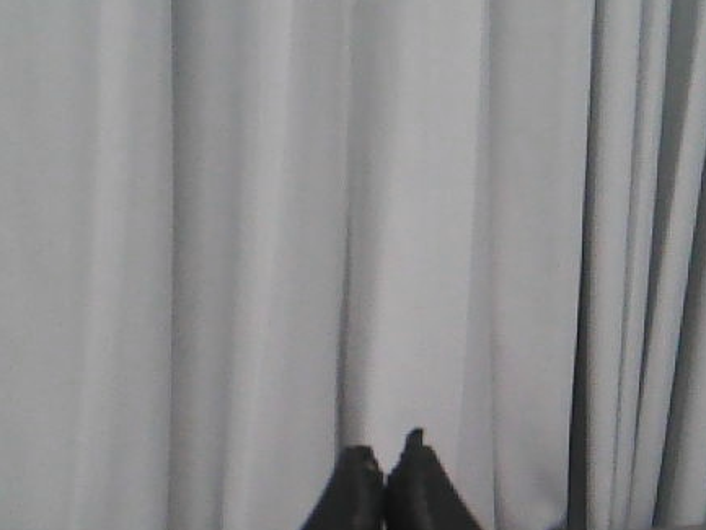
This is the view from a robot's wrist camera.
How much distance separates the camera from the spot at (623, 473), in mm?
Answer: about 773 millimeters
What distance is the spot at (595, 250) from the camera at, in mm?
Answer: about 738 millimeters
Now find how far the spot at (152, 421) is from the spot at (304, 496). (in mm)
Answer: about 136 millimeters
